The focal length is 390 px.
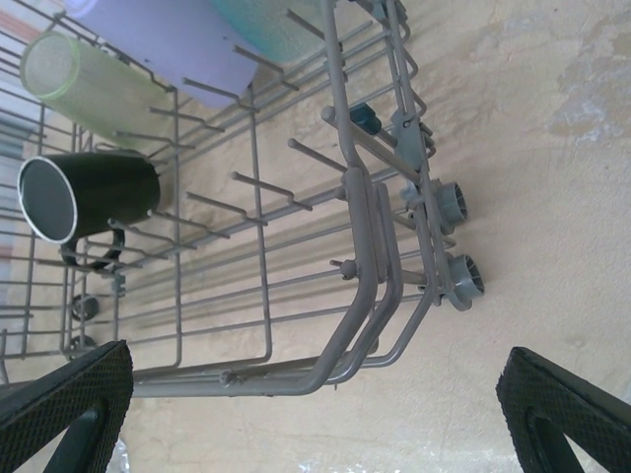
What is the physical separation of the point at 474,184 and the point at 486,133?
0.04 meters

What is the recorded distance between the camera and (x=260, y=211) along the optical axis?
336 millimetres

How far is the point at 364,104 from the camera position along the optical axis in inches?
6.59

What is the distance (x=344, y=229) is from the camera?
304 mm

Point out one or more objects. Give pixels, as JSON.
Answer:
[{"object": "grey wire dish rack", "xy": [357, 211]}]

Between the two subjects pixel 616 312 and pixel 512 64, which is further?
pixel 512 64

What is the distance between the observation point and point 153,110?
37.3 centimetres

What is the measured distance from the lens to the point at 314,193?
33.1 centimetres

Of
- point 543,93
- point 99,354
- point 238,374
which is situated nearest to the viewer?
point 99,354

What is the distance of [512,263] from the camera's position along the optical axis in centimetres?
23.4

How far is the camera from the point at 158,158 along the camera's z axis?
453 millimetres

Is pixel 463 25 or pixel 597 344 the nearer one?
pixel 597 344

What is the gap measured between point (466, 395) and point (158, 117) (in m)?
0.37

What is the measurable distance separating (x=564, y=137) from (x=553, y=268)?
78 mm

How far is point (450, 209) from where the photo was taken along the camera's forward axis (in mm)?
232

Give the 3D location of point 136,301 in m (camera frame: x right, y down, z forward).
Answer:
(-0.209, 0.079, 0.459)

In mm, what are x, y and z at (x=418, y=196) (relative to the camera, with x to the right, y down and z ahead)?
(55, -19, 201)

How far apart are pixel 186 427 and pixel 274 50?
35.1 centimetres
